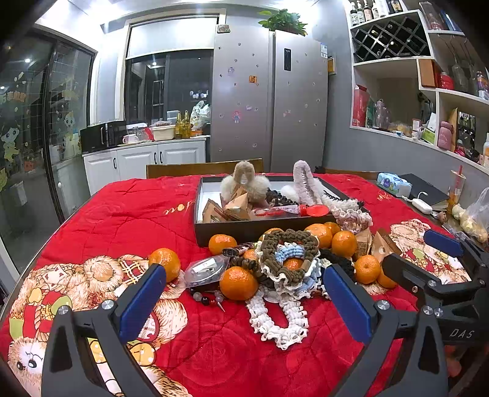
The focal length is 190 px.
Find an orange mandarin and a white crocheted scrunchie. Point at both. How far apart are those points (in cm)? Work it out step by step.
Orange mandarin: at (239, 282), depth ≈ 16.8 cm
White crocheted scrunchie: at (277, 321), depth ≈ 15.8 cm
Offset across the image ≈ 5.4 cm
Depth offset = 16.8 - 15.8 = 1.0 cm
Total distance = sqrt(offset across the image^2 + depth offset^2) = sqrt(5.4^2 + 1.0^2) = 5.5 cm
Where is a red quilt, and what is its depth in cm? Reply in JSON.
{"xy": [128, 214], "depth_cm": 32.4}
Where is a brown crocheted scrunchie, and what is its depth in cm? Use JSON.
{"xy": [289, 238], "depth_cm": 20.4}
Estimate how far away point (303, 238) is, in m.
0.195
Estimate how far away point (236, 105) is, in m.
1.124
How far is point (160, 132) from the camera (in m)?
1.515
